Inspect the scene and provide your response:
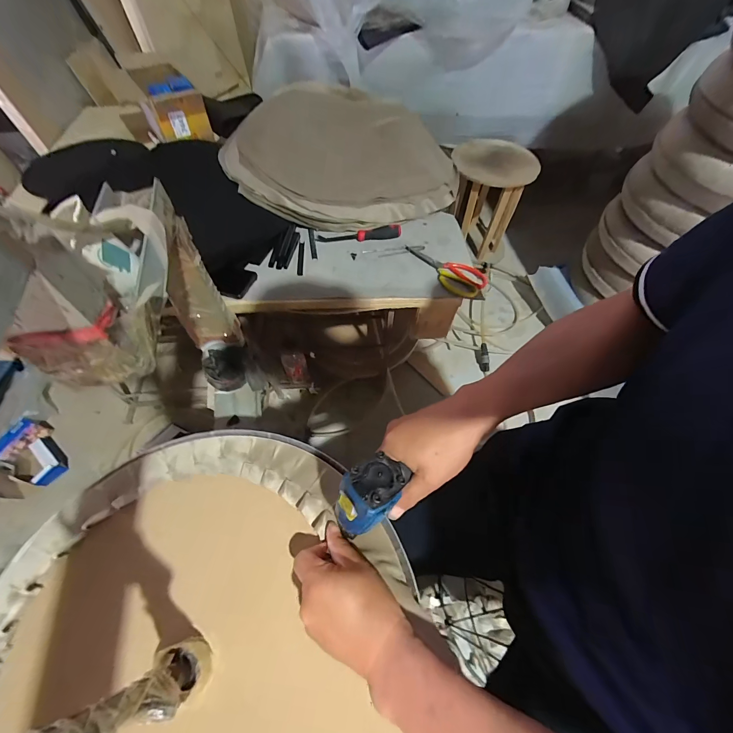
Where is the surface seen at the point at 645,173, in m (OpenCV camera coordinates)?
(0.710, -0.492, 0.853)

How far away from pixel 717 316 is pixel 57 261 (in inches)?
17.73

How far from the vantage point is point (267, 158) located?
131.2cm

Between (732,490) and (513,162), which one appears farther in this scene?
(513,162)

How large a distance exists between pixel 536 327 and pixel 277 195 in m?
0.994

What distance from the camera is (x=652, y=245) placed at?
0.894m

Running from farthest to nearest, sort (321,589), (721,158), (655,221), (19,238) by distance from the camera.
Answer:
(655,221)
(721,158)
(321,589)
(19,238)

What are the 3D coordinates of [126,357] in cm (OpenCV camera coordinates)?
(-20.0, -0.7, 27.9)

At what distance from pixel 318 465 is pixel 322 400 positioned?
0.653m

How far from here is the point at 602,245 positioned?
1.013m

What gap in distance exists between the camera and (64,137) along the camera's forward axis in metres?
1.070

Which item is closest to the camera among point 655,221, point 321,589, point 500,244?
point 321,589

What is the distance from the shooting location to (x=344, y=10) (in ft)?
3.273

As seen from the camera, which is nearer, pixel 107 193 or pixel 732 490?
pixel 732 490

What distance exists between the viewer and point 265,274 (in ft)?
2.386

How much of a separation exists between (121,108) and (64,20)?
459mm

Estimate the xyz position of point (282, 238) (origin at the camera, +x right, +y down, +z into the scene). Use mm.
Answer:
(-188, -286, 746)

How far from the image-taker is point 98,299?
0.826 ft

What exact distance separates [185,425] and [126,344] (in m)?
0.949

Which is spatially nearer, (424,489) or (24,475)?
(424,489)

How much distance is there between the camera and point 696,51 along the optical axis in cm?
106.7

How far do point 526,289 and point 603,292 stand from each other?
0.281 meters

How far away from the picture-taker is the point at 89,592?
0.397 m
